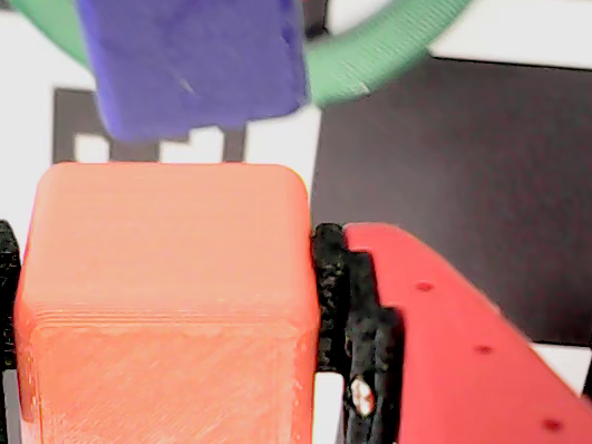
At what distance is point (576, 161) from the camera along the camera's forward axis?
14.5 cm

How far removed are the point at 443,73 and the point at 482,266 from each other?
1.70 inches

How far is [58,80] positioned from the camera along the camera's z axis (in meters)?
0.142

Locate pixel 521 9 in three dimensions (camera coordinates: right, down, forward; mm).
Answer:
(42, -40, 133)

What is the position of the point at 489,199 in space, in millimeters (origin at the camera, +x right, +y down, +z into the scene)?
(40, -5, 148)

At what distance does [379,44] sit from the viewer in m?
0.136

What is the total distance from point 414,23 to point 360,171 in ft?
0.100

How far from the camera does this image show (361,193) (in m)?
0.148

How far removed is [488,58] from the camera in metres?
0.136

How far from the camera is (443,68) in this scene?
5.39 inches

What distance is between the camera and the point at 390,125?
0.466 feet

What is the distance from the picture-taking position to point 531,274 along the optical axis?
0.156 m

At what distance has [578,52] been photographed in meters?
0.136

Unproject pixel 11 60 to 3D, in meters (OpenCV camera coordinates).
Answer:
(-0.055, -0.031, 0.140)

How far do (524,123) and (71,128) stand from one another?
9.0 cm

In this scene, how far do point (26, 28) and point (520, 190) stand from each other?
0.102 meters

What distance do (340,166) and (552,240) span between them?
48 mm

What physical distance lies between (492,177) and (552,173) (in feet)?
0.041
